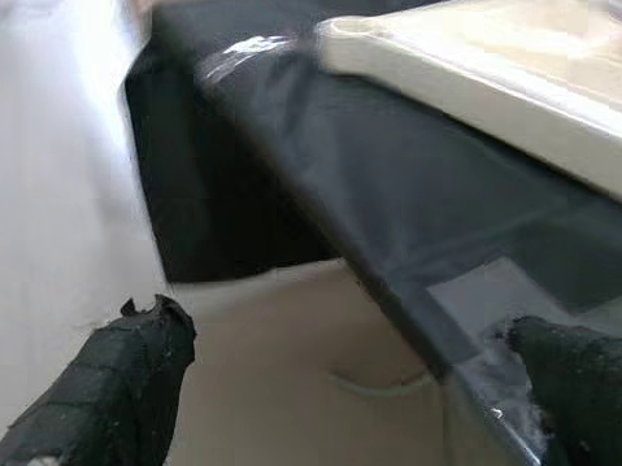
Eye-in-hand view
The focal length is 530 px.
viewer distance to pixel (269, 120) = 41 centimeters
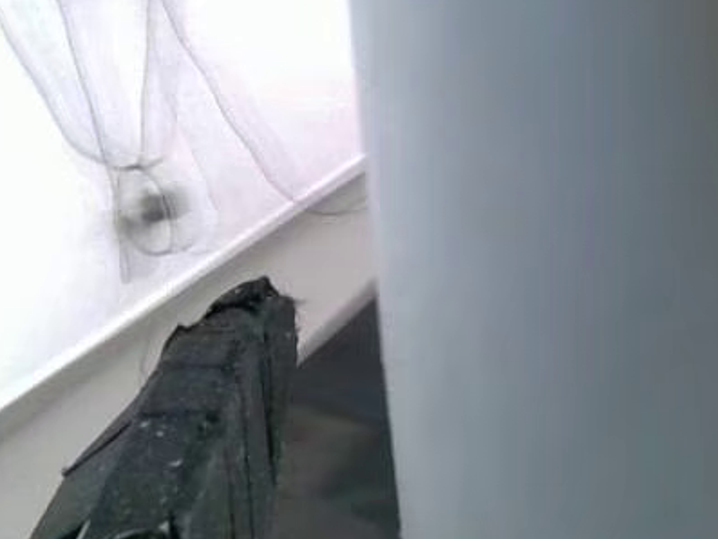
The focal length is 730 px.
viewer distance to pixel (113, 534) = 6 centimeters
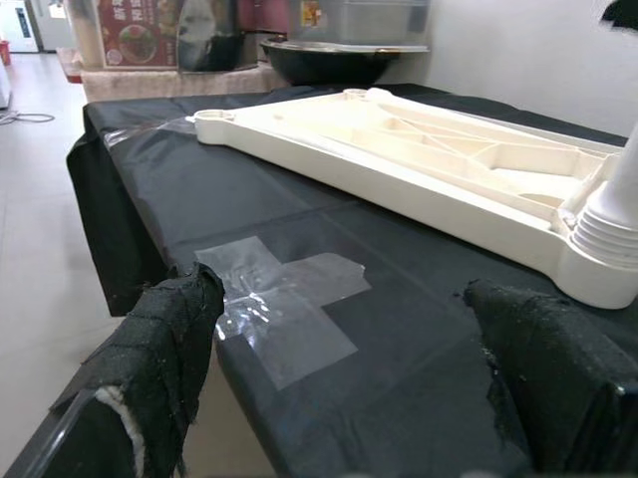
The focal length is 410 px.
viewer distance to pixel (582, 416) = 6 centimeters
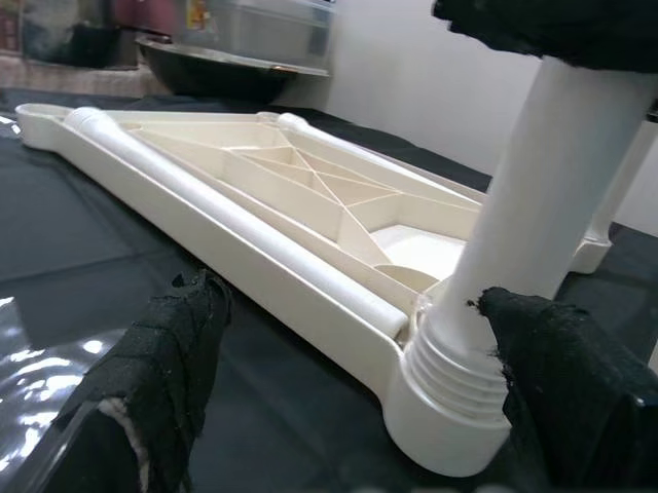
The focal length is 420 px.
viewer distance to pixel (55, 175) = 38 centimeters
